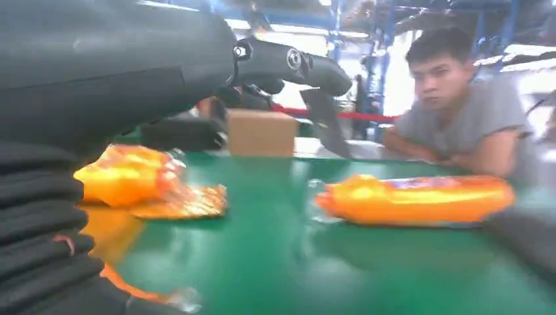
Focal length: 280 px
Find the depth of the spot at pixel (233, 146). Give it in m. 0.833 m.
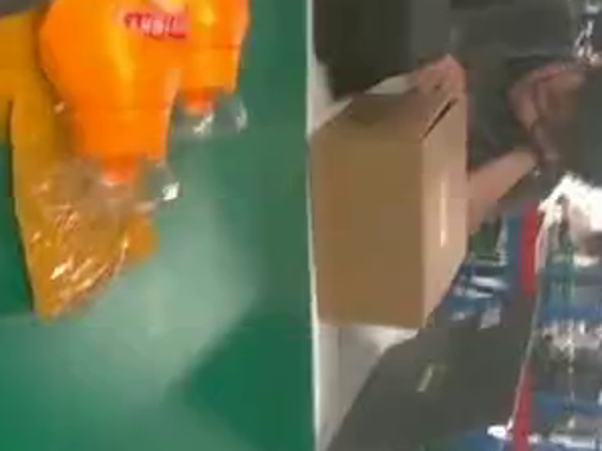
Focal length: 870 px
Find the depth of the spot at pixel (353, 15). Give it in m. 0.873 m.
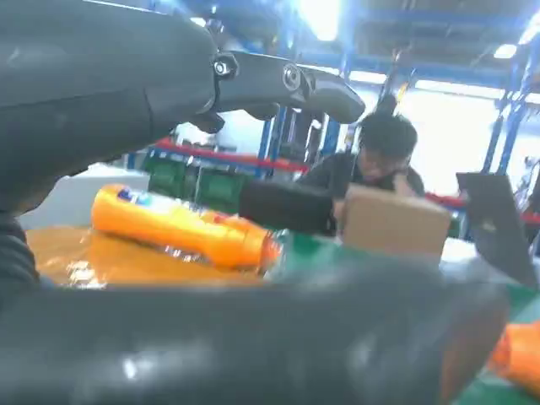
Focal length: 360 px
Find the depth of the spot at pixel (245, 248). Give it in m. 0.456 m.
